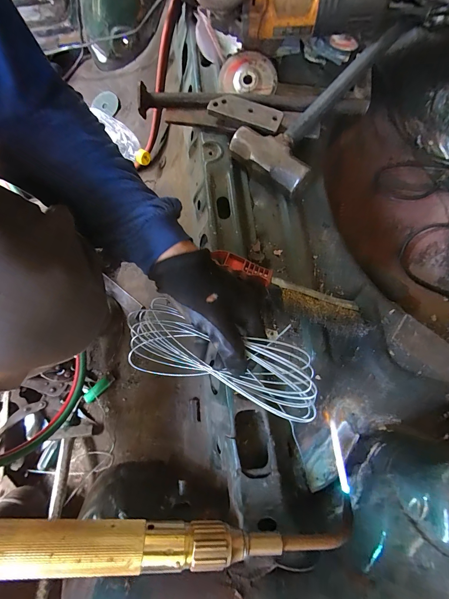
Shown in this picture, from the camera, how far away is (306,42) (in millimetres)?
488

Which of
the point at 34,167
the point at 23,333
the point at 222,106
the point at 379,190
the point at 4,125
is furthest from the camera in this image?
the point at 379,190

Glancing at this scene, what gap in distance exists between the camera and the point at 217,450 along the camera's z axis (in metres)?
0.419

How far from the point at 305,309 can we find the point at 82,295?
0.263 m

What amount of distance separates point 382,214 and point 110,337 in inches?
25.27

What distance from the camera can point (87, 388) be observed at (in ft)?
2.038

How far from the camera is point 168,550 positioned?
19.1cm

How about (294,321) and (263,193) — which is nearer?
(294,321)

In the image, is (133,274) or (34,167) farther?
(133,274)

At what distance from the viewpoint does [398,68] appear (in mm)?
597

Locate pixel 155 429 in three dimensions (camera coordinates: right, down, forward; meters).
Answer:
(-0.135, 0.253, 0.556)

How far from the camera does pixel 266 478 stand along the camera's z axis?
334 millimetres

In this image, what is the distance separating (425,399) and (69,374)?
644 millimetres

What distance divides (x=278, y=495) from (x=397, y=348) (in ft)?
0.796

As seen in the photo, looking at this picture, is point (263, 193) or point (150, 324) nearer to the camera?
point (150, 324)

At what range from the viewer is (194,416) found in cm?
46.5

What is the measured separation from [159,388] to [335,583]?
42.6 centimetres

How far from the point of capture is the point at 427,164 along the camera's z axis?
621mm

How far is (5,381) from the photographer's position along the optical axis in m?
0.230

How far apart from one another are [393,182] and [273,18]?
1.244 ft

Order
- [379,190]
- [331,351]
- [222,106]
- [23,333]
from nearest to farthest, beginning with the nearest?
[23,333] < [331,351] < [222,106] < [379,190]

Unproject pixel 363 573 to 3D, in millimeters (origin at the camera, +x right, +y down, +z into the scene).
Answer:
(110, 218, 240)

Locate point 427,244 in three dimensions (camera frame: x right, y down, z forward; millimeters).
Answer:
(395, -107, 573)
